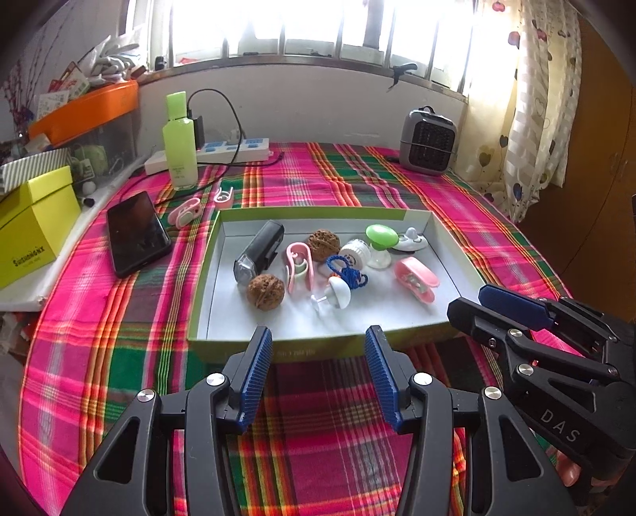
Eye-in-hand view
The real-world distance between the spot at pixel (109, 296) and the spot at pixel (287, 427) is approximately 0.21 metres.
The depth at the spot at pixel (287, 427) is 0.13 metres.
The picture puts the spot at pixel (301, 413) at a depth of 0.14 metres.
Along the depth axis, the spot at pixel (331, 228) lies beyond the spot at pixel (228, 307) by 0.07 metres.
Measured from the camera, the spot at pixel (131, 214) is 0.25 metres away.
The depth at the spot at pixel (223, 79) is 0.42 metres.
The distance between the camera and the spot at pixel (109, 296) comes out to 0.18 metres.
